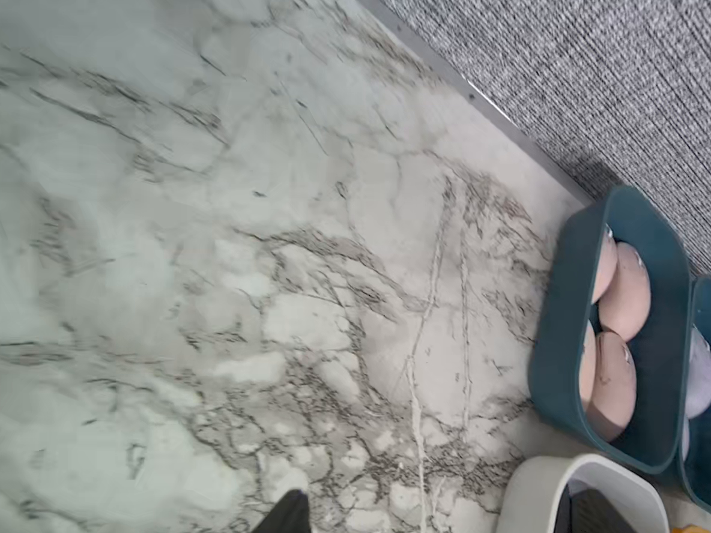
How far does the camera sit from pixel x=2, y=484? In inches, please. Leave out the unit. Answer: 8.3
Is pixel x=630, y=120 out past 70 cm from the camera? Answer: no
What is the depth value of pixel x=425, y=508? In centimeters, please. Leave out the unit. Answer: 28.4
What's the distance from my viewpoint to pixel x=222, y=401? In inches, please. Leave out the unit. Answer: 9.8
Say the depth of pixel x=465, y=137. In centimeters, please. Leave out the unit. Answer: 36.0
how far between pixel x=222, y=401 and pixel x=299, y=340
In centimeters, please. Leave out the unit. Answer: 5.4
